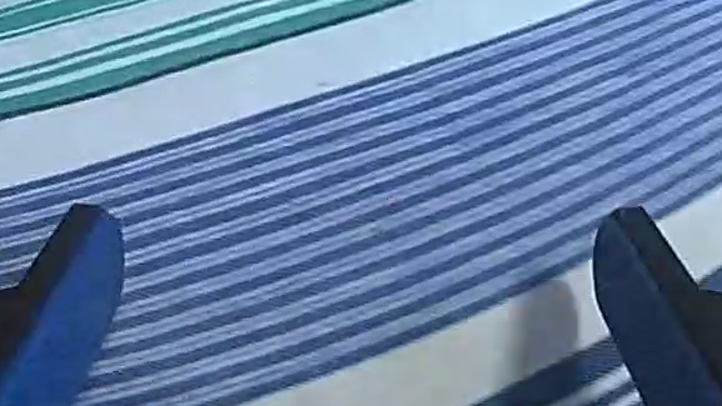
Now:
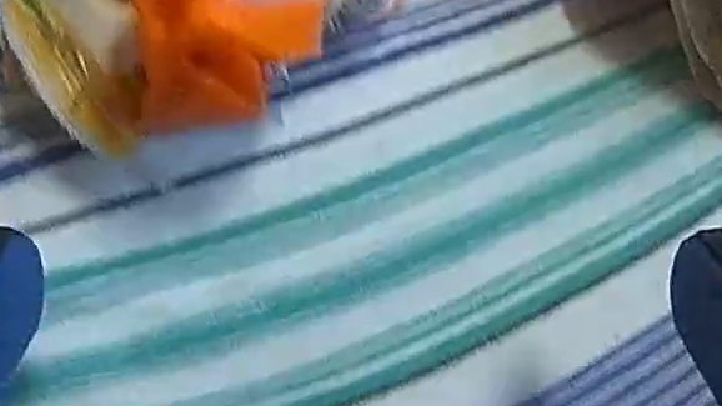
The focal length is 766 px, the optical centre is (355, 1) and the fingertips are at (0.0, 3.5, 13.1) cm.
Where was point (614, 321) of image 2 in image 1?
[325, 69]
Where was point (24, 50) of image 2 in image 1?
out of view
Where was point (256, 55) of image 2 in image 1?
out of view
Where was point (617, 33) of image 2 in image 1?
out of view
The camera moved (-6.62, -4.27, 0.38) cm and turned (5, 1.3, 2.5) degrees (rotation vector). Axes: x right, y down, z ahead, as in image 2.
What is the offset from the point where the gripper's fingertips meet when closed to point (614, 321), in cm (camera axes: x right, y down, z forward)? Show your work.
Same point in image 1: (325, 69)
Lens distortion: too large to triangulate
Estimated depth ≈ 15.3 cm
Right of the camera ≈ 5.8 cm
Down from the camera ≈ 7.1 cm
From the fingertips = (right, down, depth) - fingertips = (5.8, 7.1, 15.3) - (0.0, 3.5, 13.1) = (5.8, 3.6, 2.2) cm
If I closed now, would that point be between the fingertips? no
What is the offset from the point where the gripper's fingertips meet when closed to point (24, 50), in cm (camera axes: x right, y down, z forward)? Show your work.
Same point in image 1: out of view, so can't triangulate
Estimated depth ≈ 15.5 cm
Right of the camera ≈ -7.2 cm
Down from the camera ≈ 1.1 cm
From the fingertips = (right, down, depth) - fingertips = (-7.2, 1.1, 15.5) - (0.0, 3.5, 13.1) = (-7.2, -2.4, 2.4) cm
If I closed now, would that point be between the fingertips? no
